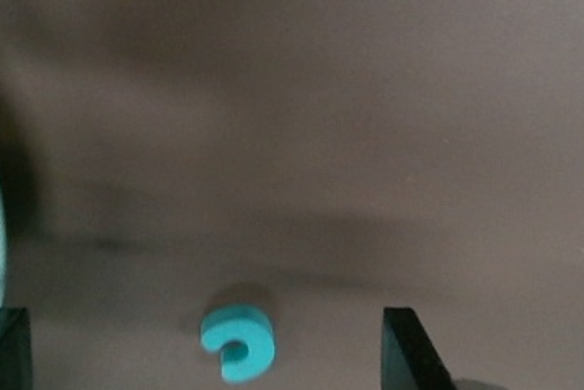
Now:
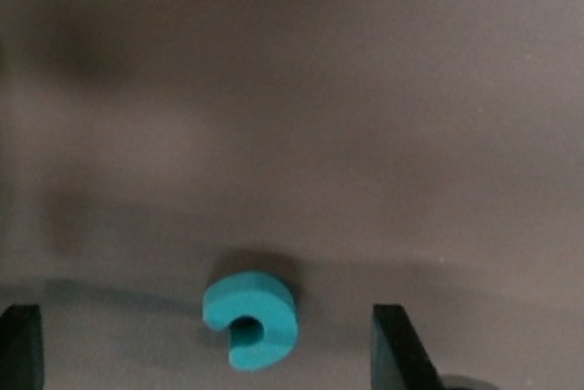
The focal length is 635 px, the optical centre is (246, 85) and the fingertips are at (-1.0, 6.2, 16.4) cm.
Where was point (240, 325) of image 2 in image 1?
[230, 346]
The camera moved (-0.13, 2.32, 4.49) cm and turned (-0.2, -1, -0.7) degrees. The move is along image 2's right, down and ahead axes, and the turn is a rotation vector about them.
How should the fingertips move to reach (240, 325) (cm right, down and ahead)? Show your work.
Match in image 1: (230, 346)
Lens distortion: small, but the point shifts too little to triangulate reliably
Estimated depth ≈ 16.7 cm
Right of the camera = (x - centre x) * depth / focal length = (240 - 246) * 16.7 / 635 = -0.2 cm
Down from the camera = (y - centre y) * depth / focal length = (325 - 85) * 16.7 / 635 = 6.3 cm
Offset = (right, down, depth) - fingertips = (-0.2, 6.3, 16.7) - (-1.0, 6.2, 16.4) = (0.8, 0.1, 0.3) cm
Between the fingers? yes
